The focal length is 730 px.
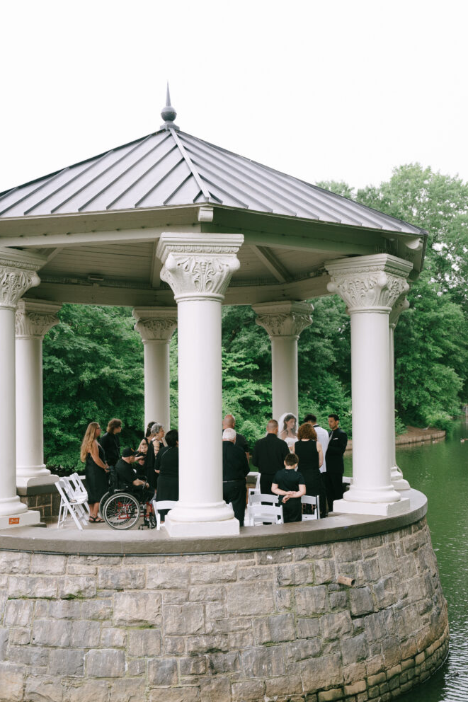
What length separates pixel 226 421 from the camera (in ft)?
32.0

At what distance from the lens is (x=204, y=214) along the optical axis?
676 cm

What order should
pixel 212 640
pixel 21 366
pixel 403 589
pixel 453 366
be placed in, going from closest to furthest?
pixel 212 640 < pixel 403 589 < pixel 21 366 < pixel 453 366

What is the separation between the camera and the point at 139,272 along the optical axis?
470 inches

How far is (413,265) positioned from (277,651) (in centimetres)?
497

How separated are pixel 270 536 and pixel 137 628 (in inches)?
55.6

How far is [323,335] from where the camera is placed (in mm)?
34641

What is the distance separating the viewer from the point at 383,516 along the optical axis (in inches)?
309

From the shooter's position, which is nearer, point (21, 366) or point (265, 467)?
point (265, 467)

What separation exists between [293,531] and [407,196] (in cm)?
4120

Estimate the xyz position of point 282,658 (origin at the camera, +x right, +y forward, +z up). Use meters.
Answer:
(0.43, 6.58, -2.76)

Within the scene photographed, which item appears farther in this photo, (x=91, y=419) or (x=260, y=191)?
(x=91, y=419)

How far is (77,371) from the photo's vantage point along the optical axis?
19.7m

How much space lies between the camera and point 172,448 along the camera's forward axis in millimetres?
8060

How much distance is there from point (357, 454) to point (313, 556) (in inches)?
68.6

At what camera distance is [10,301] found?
7.60 meters

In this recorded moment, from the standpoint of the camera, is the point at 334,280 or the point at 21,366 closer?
the point at 334,280

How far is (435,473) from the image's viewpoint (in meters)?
25.1

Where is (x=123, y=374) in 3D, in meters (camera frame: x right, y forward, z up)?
(-2.99, 19.85, -0.64)

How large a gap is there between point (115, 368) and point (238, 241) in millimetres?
13662

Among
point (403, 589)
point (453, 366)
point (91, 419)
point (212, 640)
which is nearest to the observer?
point (212, 640)

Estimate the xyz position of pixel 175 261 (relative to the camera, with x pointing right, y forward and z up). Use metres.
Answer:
(-0.55, 6.96, 0.85)

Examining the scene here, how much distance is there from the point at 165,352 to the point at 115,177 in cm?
524
